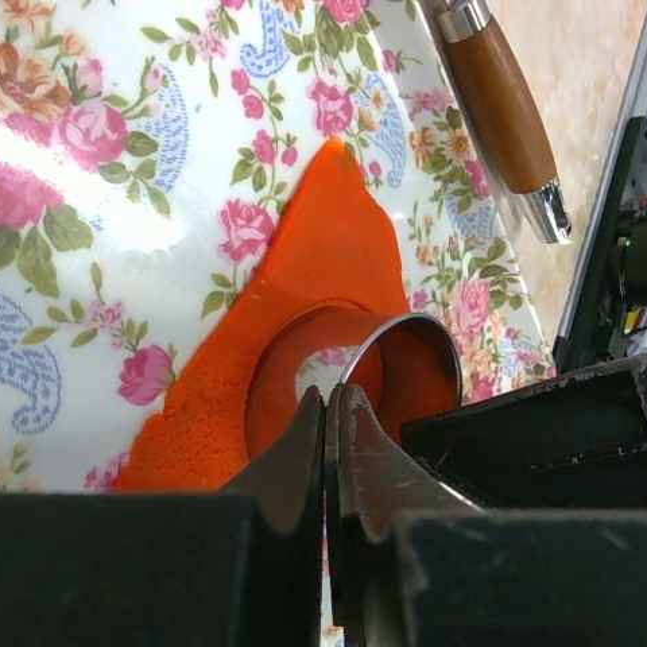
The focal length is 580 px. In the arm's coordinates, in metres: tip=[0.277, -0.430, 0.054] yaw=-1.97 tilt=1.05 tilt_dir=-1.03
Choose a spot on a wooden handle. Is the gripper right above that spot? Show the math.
Wooden handle: pixel (499, 104)
Where the gripper would land: (261, 382)
Error right in the image ≈ 0.119 m
Error up in the image ≈ 0.100 m
Image right, in the arm's axes = (cos(yaw), sin(yaw)) = (cos(-1.97), sin(-1.97)) = (-0.389, -0.921)
Image up, in the arm's axes = (-sin(yaw), cos(yaw)) = (0.921, -0.389)
Move = error right * image right + error up * image up = 0.119 * (-0.389, -0.921) + 0.100 * (0.921, -0.389) = (0.046, -0.148) m
New position = tip + move = (0.277, -0.430) + (0.046, -0.148) = (0.323, -0.578) m
Length of the move = sqrt(0.046^2 + (-0.148)^2) = 0.155 m
Lined up (within 0.02 m)? 0.155 >= 0.02, so no
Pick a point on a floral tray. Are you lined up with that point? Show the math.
Floral tray: pixel (34, 155)
Where the gripper would land: (261, 382)
Error right in the image ≈ -0.058 m
Error up in the image ≈ 0.058 m
Image right, in the arm's axes = (cos(yaw), sin(yaw)) = (cos(-1.97), sin(-1.97)) = (-0.389, -0.921)
Image up, in the arm's axes = (-sin(yaw), cos(yaw)) = (0.921, -0.389)
Move = error right * image right + error up * image up = -0.058 * (-0.389, -0.921) + 0.058 * (0.921, -0.389) = (0.076, 0.031) m
New position = tip + move = (0.277, -0.430) + (0.076, 0.031) = (0.353, -0.399) m
Length of the move = sqrt(0.076^2 + 0.031^2) = 0.082 m
Lined up (within 0.02 m)? 0.082 >= 0.02, so no
